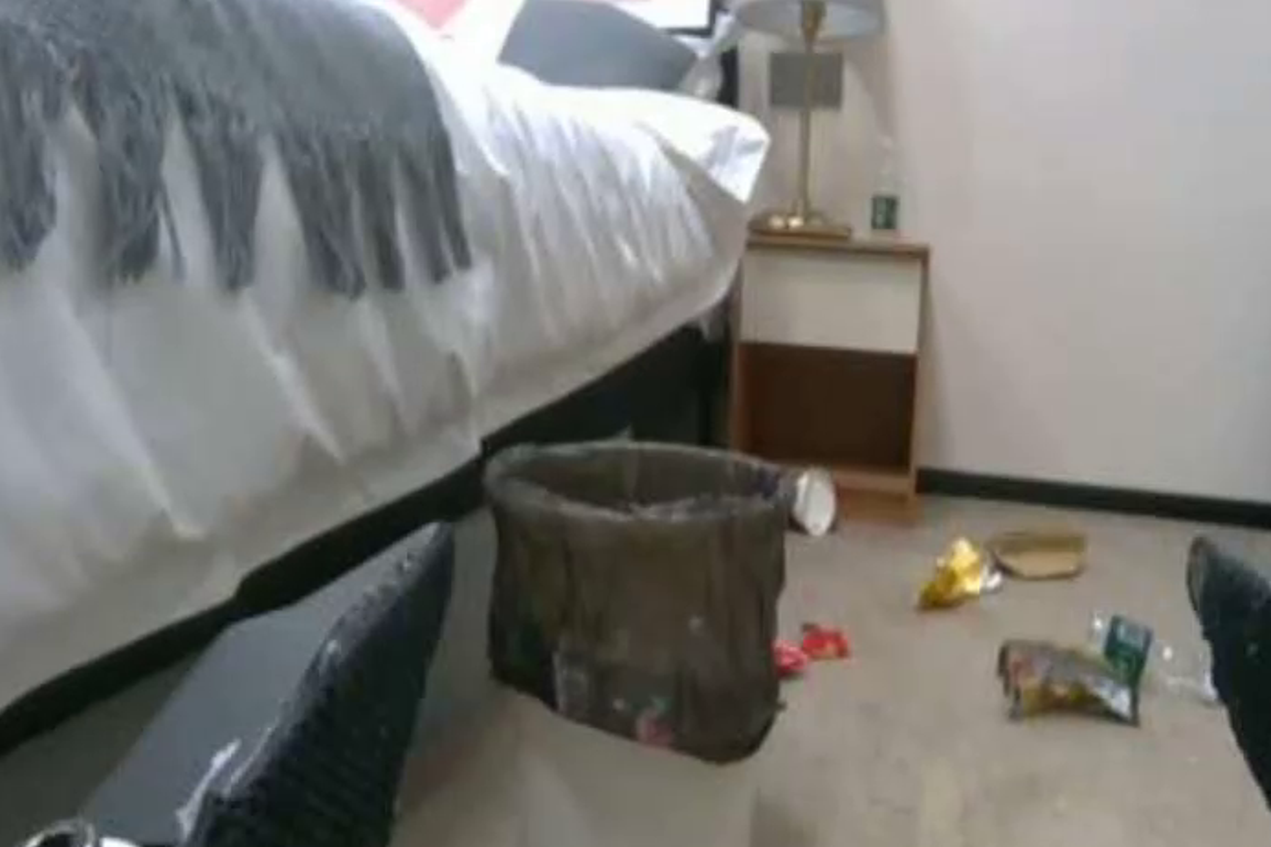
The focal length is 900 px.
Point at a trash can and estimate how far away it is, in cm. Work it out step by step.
Position in the image: (639, 552)
Opposite edges: (507, 684), (778, 684)
Size in the image = 778 - 507 = 271 px
Physical size ≈ 19.9 cm
Depth = focal length × physical size / size in the image = 900 × 19.9 / 271 = 66.1 cm
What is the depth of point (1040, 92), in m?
1.812
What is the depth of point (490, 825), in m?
0.781
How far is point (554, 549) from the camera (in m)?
0.616
